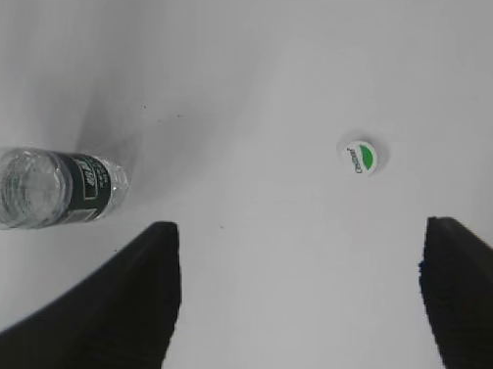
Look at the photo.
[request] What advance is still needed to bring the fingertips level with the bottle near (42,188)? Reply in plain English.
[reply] Only counting the approach direction, the bottle near (42,188) is forward of the fingertip plane by 20.1 cm.
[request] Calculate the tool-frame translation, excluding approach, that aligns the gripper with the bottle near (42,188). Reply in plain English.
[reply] The alignment correction needed for the bottle near (42,188) in the end effector's frame is 17.6 cm left and 8.6 cm down.
